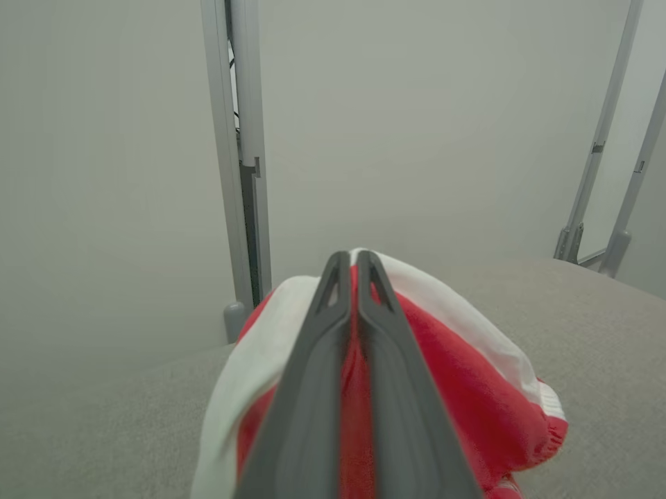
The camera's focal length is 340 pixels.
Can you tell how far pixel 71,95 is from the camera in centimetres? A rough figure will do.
Roughly 42 centimetres
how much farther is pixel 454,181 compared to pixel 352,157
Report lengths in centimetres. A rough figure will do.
Roughly 12 centimetres
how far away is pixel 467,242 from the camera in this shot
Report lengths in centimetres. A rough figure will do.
Roughly 84 centimetres
